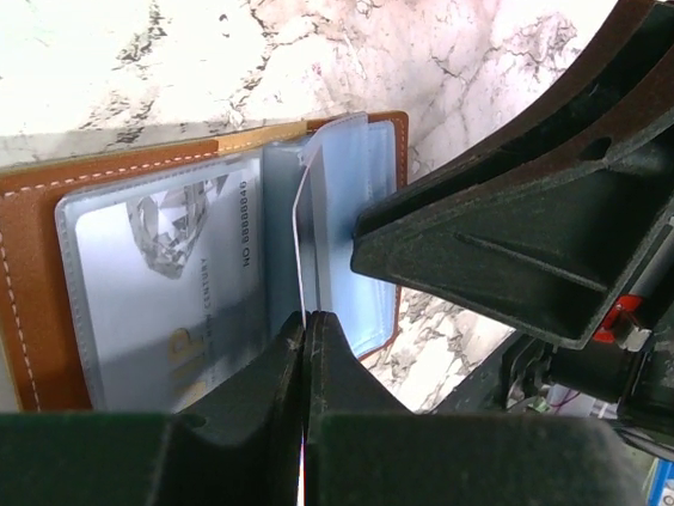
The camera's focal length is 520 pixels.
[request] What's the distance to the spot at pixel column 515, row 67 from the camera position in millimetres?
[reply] The scene depth at the spot at pixel column 515, row 67 is 282mm.
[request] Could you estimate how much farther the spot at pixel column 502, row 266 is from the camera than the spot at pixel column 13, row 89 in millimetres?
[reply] How much farther the spot at pixel column 502, row 266 is than the spot at pixel column 13, row 89 from the camera: 64mm.
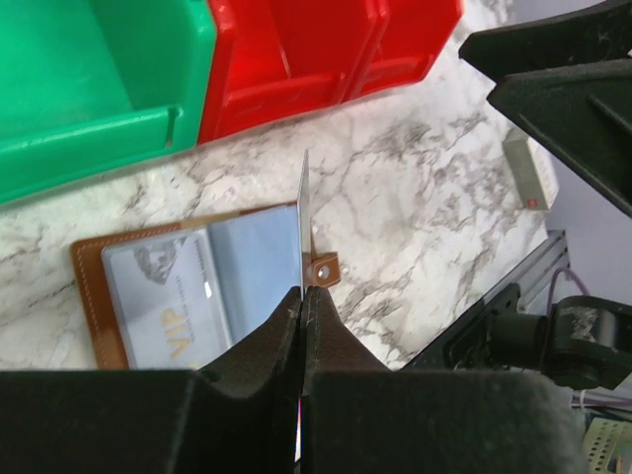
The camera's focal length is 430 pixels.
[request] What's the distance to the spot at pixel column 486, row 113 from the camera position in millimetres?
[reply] The scene depth at the spot at pixel column 486, row 113 is 537mm.
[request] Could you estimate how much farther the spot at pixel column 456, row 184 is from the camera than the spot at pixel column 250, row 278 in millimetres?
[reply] How much farther the spot at pixel column 456, row 184 is than the spot at pixel column 250, row 278 from the camera: 210mm.
